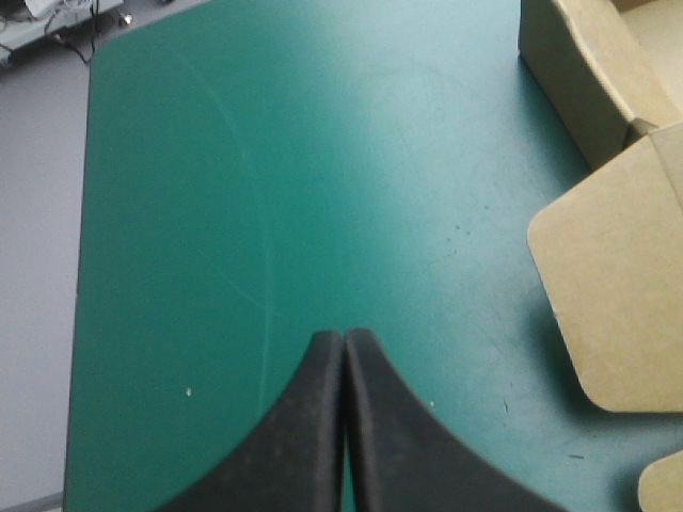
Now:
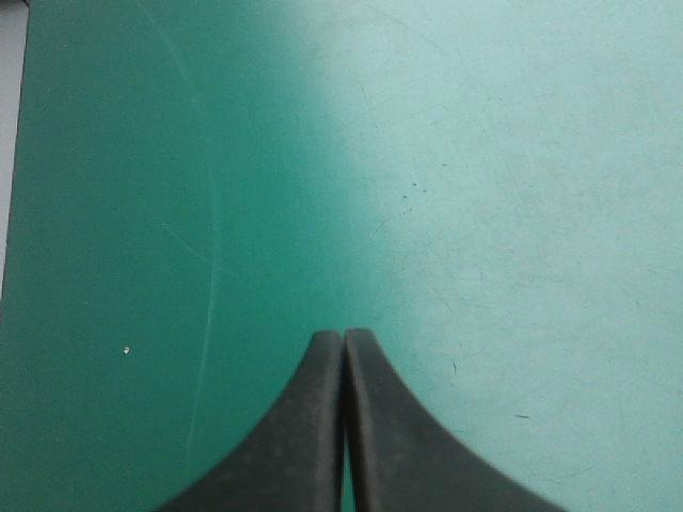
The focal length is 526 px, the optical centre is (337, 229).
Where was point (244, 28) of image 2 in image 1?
[289, 83]
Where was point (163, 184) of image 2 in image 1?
[219, 233]
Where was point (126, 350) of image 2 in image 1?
[188, 392]
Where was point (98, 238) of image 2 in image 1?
[161, 286]
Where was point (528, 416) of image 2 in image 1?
[584, 457]
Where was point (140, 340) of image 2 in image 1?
[201, 382]
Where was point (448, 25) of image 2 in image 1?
[483, 71]
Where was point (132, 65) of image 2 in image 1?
[187, 123]
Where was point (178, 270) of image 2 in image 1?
[235, 315]
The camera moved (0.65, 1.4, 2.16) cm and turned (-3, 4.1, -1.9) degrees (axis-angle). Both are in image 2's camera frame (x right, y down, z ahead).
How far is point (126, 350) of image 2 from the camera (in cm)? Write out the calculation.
Match in image 1: (188, 392)
Lens distortion: small
Corrected for the turn = (188, 392) rotated by (3, -4.1, 1.9) degrees = (144, 360)
Parallax in x = 144 − 126 = 18 px
Pixels from centre = 144 − 337 = -193 px
Depth = (focal length × move right − pixels from centre × move ahead) ÷ parallax = (526 × 0.65 − (-193) × 2.16) ÷ 18 = (341.9 − (-416.88)) ÷ 18 = 758.78 ÷ 18 = 42.2 cm
